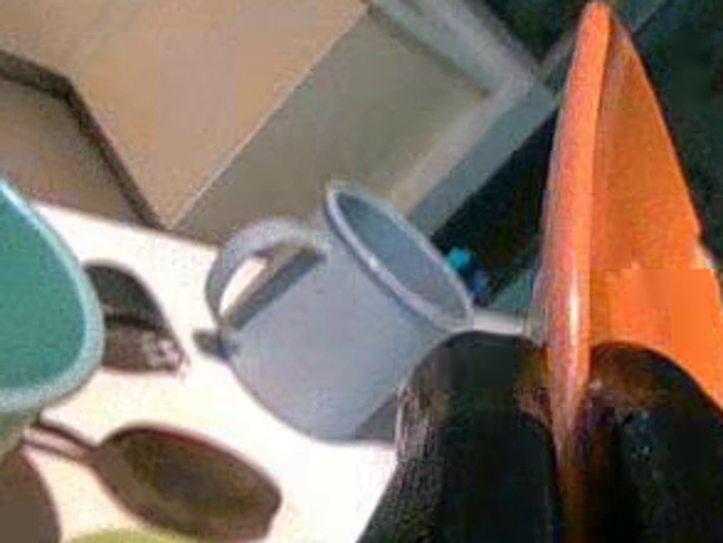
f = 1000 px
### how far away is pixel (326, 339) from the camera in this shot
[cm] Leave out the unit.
39.9

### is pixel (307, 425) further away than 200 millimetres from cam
Yep.

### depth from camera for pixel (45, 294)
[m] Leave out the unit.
0.228

